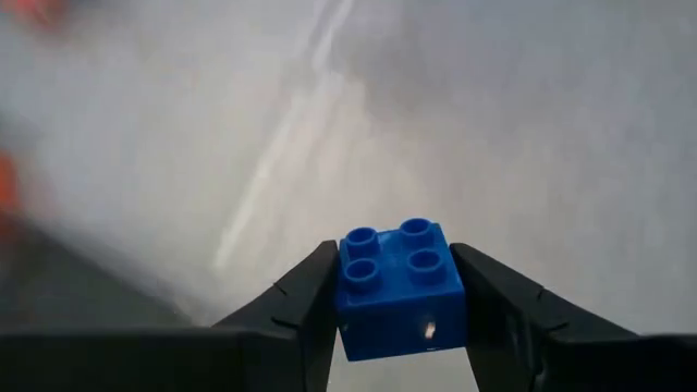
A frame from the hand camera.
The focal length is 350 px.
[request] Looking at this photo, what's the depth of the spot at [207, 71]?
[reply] 0.288 m.
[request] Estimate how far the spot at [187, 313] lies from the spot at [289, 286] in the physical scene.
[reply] 0.205 m.
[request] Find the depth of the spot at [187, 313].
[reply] 0.244 m.
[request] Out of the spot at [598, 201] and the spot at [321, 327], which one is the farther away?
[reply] The spot at [598, 201].
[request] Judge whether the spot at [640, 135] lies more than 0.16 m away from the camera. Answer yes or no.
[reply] Yes.
